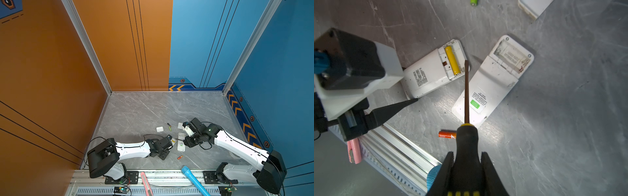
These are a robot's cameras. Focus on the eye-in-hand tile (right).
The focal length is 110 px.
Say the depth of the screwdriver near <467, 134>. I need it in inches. 3.4 inches
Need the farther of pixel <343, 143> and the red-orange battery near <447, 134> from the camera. pixel <343, 143>
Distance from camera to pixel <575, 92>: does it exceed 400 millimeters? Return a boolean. false
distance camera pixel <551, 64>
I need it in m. 0.153 meters
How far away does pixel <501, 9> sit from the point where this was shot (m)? 0.158 meters
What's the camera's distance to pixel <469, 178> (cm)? 6.6 centimeters
